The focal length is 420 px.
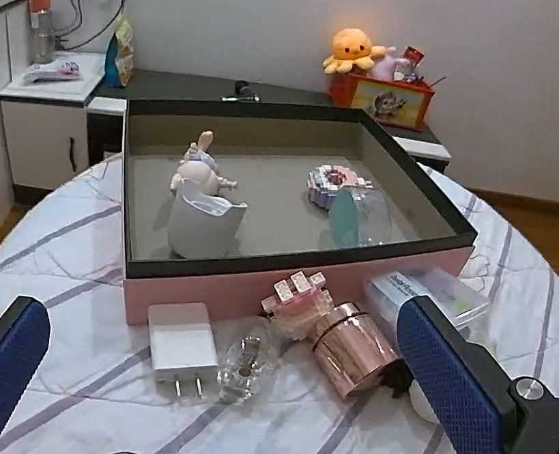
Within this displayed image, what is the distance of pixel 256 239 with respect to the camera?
14.08 inches

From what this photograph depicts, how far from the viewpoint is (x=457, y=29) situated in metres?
1.409

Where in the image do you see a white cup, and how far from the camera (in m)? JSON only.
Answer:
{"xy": [205, 227], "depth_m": 0.299}

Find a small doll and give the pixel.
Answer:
(199, 168)

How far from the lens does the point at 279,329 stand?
0.917 feet

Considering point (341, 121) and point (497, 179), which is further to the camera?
point (497, 179)

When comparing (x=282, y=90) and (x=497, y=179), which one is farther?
(x=497, y=179)

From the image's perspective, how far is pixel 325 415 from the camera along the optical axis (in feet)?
0.816

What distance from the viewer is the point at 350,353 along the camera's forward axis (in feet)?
0.830

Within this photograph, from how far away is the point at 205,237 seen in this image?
0.301 meters

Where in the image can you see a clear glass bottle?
(246, 360)

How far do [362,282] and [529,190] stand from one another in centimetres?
209.2

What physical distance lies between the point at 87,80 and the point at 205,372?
1.193 m

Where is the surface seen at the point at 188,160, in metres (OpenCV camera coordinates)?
(-0.079, -0.058, 0.358)

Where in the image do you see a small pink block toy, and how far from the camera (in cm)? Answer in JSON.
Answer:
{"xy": [295, 301], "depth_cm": 26.2}

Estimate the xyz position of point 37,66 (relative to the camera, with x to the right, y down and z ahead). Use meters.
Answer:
(-0.764, -0.502, 1.106)

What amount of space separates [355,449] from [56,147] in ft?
4.127

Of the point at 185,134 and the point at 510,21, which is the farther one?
the point at 510,21

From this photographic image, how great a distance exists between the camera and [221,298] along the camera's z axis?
0.900 ft

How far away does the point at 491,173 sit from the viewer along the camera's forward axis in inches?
73.20

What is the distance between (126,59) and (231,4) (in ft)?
1.350

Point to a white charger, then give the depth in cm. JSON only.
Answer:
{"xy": [181, 349], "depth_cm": 24.3}

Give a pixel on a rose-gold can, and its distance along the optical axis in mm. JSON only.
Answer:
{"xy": [353, 351], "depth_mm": 253}
